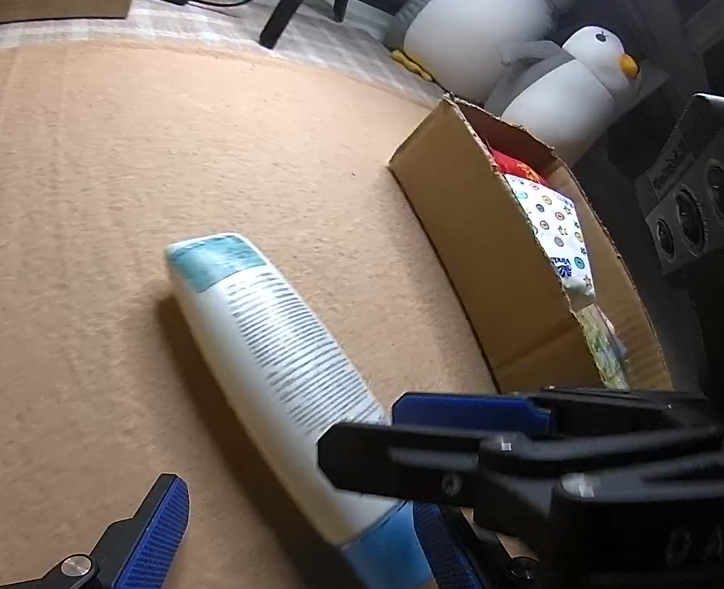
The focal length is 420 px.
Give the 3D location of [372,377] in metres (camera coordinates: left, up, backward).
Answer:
(-0.005, -0.036, -0.186)

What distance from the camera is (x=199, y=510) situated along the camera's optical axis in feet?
0.38

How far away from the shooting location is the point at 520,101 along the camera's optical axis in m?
0.41

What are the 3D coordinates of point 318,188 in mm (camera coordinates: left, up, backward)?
(23, 60, -232)

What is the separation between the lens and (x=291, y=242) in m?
0.20

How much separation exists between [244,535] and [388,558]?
0.05 m

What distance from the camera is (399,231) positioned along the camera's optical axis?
0.830ft

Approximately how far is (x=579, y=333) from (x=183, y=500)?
186mm

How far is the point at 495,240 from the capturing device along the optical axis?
0.23m

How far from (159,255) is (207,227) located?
2.8 cm

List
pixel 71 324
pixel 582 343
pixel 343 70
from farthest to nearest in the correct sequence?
pixel 343 70
pixel 582 343
pixel 71 324

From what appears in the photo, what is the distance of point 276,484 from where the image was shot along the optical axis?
5.39 inches

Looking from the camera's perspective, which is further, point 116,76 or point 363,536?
point 116,76

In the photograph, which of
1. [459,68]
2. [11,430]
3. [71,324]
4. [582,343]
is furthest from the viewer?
[459,68]

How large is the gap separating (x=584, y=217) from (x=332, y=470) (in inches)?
13.19

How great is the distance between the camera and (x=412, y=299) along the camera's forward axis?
22.8cm

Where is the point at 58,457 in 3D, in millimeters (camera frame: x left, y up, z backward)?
(93, -48, -99)

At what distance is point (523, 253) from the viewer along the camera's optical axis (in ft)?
0.70

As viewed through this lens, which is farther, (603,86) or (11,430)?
(603,86)

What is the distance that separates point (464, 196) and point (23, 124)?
24.0 cm

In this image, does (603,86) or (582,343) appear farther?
(603,86)

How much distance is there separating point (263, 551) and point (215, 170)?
0.568 feet

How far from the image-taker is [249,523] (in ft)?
0.41
